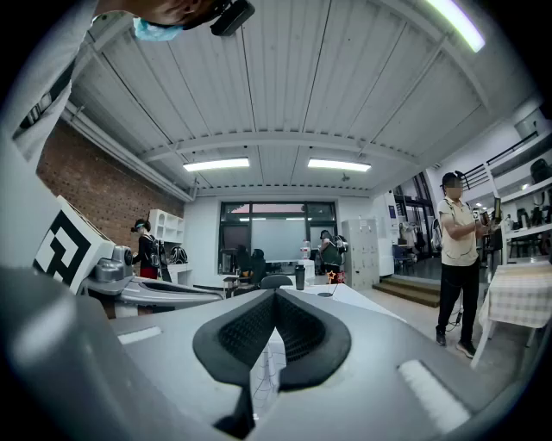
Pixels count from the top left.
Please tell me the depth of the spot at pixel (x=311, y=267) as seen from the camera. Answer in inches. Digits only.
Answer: 112.2
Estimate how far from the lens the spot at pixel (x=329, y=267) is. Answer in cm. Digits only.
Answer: 280.6
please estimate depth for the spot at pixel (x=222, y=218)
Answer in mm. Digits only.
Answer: 3749
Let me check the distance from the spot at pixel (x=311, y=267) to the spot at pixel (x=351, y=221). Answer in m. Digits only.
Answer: 1.510
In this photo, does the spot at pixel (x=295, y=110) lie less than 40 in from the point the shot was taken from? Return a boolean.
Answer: False
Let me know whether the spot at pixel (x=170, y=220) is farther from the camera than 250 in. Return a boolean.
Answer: False
